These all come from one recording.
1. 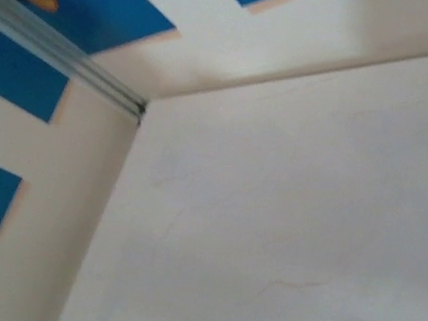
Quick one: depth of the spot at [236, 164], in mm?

624 millimeters

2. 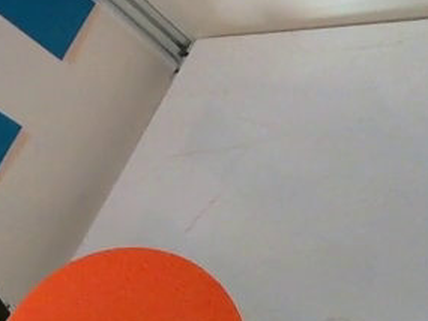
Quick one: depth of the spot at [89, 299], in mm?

113 millimeters

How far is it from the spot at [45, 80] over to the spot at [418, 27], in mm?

472 millimeters

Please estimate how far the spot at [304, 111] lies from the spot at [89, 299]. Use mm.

535 millimeters

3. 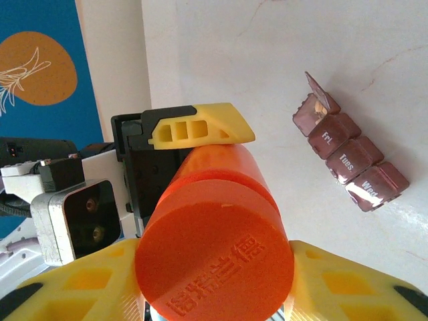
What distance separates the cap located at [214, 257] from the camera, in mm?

78 millimeters

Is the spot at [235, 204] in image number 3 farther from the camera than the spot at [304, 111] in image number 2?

No

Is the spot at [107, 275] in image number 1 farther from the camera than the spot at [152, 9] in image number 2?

No

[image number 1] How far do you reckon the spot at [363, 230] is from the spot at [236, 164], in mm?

228 millimeters

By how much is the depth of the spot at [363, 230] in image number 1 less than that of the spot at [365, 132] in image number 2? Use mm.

113 millimeters

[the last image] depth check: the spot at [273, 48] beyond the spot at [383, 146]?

Yes

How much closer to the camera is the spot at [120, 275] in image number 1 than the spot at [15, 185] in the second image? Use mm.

111 millimeters

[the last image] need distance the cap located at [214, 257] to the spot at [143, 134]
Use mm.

117 millimeters

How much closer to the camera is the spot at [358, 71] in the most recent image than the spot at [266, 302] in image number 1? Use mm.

256 millimeters

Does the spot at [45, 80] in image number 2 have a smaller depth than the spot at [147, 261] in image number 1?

No

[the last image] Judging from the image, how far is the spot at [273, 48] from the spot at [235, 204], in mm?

271 millimeters

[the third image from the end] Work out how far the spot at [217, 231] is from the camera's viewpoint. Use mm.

583 millimeters

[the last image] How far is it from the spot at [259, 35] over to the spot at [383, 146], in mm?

186 millimeters

